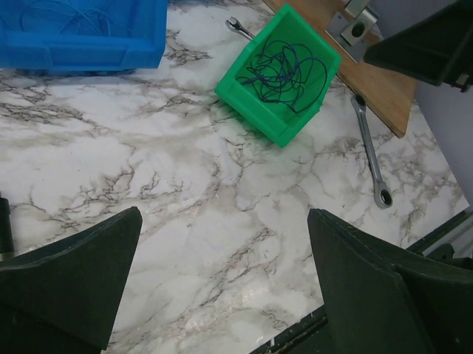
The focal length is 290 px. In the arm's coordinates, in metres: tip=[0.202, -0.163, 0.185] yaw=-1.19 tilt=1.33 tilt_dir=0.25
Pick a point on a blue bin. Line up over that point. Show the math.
Blue bin: at (49, 35)
Spot straight below the gripper: (150, 261)
Error right in the picture ≈ -0.125 m
Error up in the picture ≈ 0.182 m
Picture right, in the arm's axes = (cos(yaw), sin(yaw)) = (cos(-1.19), sin(-1.19)) = (0.372, -0.928)
Picture up, in the arm's axes = (-sin(yaw), cos(yaw)) = (0.928, 0.372)
Move = error right × picture right + error up × picture up = -0.125 × (0.372, -0.928) + 0.182 × (0.928, 0.372) = (0.122, 0.184) m
Target = tip + move = (0.202, -0.163) + (0.122, 0.184) = (0.324, 0.021) m
Distance to move = √(0.122² + 0.184²) = 0.221 m
Lined up before the move (within 0.02 m)? 0.221 ≥ 0.02, so no
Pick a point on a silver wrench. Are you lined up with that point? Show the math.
Silver wrench: at (383, 198)
Spot straight below the gripper: (150, 261)
Error right in the picture ≈ 0.387 m
Error up in the picture ≈ 0.133 m
Picture right, in the arm's axes = (cos(yaw), sin(yaw)) = (cos(-1.19), sin(-1.19)) = (0.372, -0.928)
Picture up, in the arm's axes = (-sin(yaw), cos(yaw)) = (0.928, 0.372)
Move = error right × picture right + error up × picture up = 0.387 × (0.372, -0.928) + 0.133 × (0.928, 0.372) = (0.267, -0.310) m
Target = tip + move = (0.202, -0.163) + (0.267, -0.310) = (0.469, -0.473) m
Distance to move = √(0.267² + (-0.310)²) = 0.409 m
Lined up (within 0.02 m)? 0.409 ≥ 0.02, so no
